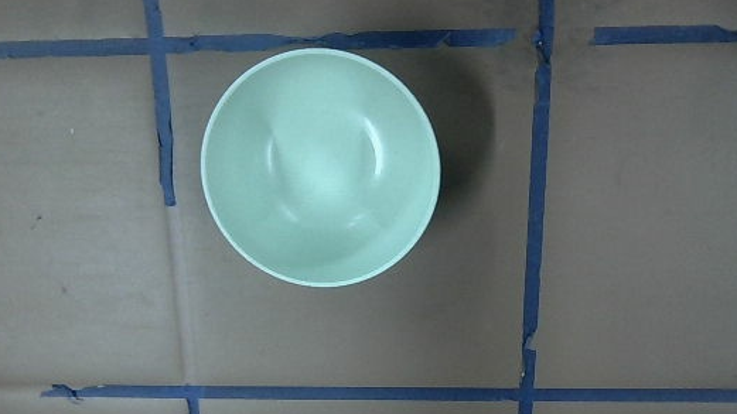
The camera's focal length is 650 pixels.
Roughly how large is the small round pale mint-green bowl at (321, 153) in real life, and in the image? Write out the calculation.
Real size ≈ 13.4 cm
Edges: (320, 48), (320, 286)
Size in pixels = 286 − 48 = 238 px
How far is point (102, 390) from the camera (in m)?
0.47
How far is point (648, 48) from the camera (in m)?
0.39
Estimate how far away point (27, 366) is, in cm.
47.0
